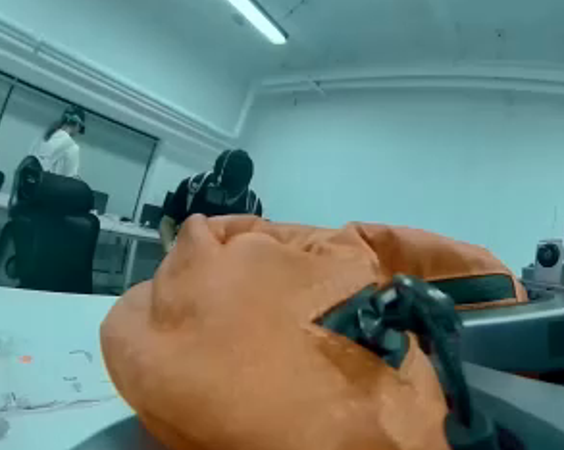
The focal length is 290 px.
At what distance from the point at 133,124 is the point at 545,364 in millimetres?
3997

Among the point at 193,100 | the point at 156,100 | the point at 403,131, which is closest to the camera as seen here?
the point at 403,131

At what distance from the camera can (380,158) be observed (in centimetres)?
255.9

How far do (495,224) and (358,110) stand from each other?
1795 millimetres

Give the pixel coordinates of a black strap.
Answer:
[410,320]

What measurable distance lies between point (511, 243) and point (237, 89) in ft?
11.706

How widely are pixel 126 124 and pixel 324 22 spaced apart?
98.41 inches

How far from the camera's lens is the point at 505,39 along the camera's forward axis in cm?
177.6

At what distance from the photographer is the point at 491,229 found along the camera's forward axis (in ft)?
6.000

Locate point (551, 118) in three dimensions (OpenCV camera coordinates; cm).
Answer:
(214.8, -92.1, 161.4)

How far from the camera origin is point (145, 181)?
368.3 centimetres

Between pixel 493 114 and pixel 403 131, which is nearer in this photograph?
pixel 493 114

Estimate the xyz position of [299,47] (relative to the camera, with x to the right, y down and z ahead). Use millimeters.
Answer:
(87, -2074, 3158)

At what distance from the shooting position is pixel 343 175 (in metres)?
2.764

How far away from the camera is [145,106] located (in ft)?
10.517

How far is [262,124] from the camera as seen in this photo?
3655mm

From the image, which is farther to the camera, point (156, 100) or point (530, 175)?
point (156, 100)

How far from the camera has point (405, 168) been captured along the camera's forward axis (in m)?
2.386
